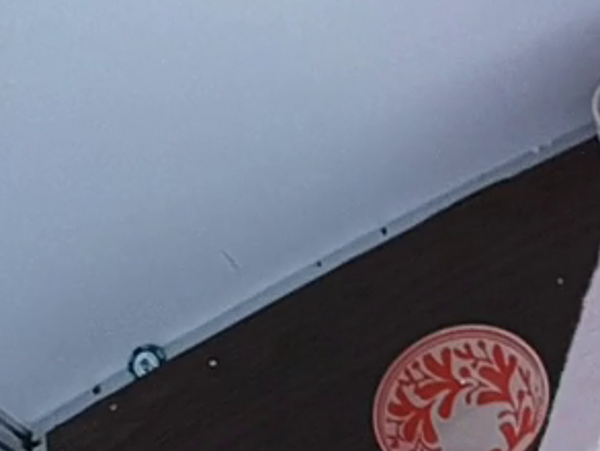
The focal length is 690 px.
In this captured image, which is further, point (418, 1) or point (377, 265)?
point (377, 265)

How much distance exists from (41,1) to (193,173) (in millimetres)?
192

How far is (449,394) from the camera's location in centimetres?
45.7

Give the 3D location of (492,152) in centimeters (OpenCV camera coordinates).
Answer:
(18.1, -7.1, 63.6)

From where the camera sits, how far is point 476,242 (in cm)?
57.3

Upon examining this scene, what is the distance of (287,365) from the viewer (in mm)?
570

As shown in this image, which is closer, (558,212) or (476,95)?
(558,212)

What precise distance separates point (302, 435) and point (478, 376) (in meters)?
0.149

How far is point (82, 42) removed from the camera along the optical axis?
496 mm

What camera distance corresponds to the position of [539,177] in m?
0.595

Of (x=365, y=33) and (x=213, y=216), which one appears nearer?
(x=365, y=33)

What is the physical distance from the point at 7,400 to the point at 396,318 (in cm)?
41.6

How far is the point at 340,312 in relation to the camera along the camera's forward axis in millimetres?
584

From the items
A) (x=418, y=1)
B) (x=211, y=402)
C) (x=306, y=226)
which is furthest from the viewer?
(x=306, y=226)

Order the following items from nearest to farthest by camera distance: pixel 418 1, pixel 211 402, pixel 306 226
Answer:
pixel 418 1 < pixel 211 402 < pixel 306 226

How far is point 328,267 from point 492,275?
0.167 metres

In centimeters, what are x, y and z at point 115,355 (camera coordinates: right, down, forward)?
(-18.7, 12.4, 66.8)

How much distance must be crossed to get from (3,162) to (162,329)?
0.229m

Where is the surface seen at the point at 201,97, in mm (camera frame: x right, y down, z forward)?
(-80, -102, 545)

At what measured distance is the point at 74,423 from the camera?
2.099 ft

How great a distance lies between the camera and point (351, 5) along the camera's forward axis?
0.527 metres

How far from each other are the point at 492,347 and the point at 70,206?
14.23 inches

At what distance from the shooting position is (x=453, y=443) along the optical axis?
435 mm
